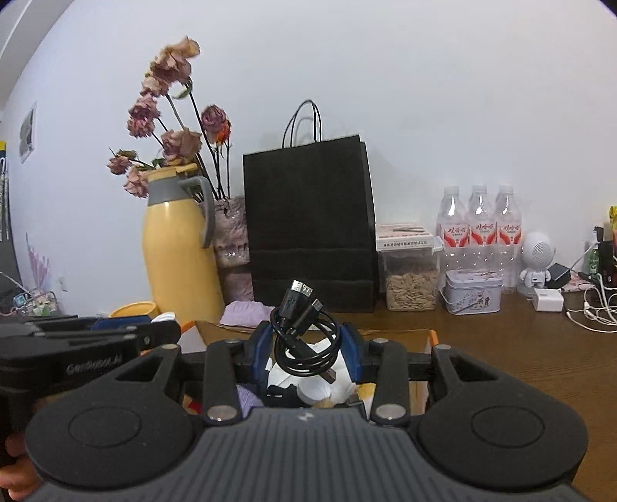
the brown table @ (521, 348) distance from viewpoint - 0.322 m.
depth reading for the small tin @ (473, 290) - 0.447 m.
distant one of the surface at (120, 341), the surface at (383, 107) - The surface at (383, 107).
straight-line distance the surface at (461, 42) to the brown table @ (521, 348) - 0.626 m.
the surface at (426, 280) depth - 0.488 m.
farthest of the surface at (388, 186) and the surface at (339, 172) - The surface at (388, 186).
